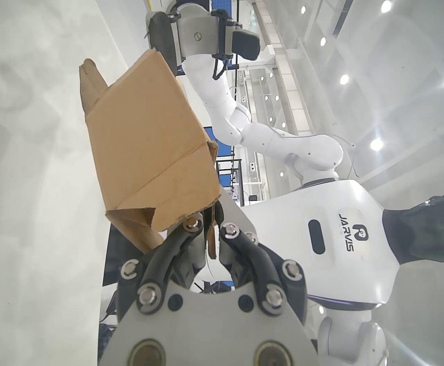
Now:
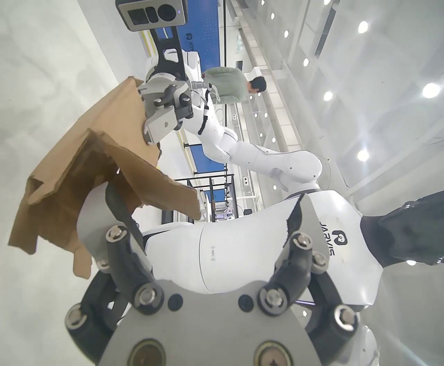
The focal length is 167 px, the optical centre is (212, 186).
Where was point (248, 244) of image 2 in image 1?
[258, 234]
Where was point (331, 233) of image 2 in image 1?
[352, 227]
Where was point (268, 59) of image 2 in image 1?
[282, 36]
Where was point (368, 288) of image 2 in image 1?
[384, 286]
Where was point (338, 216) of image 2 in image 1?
[360, 209]
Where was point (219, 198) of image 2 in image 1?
[225, 183]
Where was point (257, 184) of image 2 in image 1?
[264, 171]
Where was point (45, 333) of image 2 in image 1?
[43, 324]
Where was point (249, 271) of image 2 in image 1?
hidden
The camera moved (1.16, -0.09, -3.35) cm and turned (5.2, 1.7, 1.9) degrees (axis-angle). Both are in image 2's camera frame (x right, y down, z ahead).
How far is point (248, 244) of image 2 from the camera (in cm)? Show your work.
Match in image 1: (258, 234)
Lens distortion: small
Without the rotation = (258, 234) rotated by (-5.2, -1.7, -1.9) degrees = (256, 249)
Shift in x = 256 - 248 = 8 px, too small to triangulate
Depth by eye ≈ 43.6 cm
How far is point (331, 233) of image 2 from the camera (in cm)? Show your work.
Match in image 1: (352, 227)
Lens distortion: too large to triangulate
Depth by eye ≈ 35.0 cm
